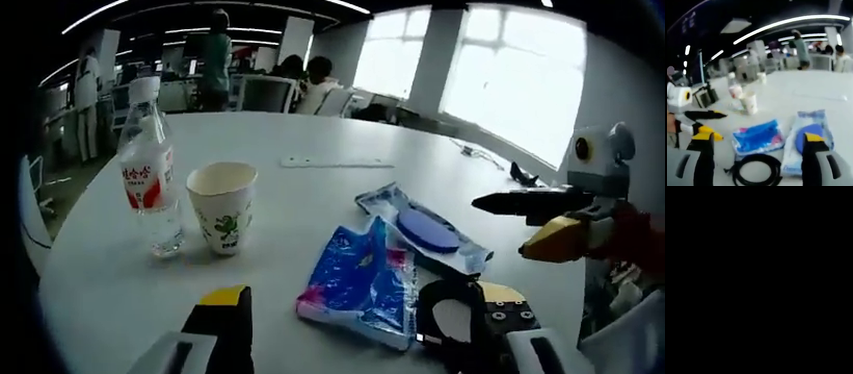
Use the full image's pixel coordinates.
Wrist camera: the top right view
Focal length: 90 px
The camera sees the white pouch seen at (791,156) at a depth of fourteen centimetres.
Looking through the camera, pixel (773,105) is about thirty-eight centimetres away.
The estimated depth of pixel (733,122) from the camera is thirty-two centimetres.
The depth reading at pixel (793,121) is twenty-six centimetres.
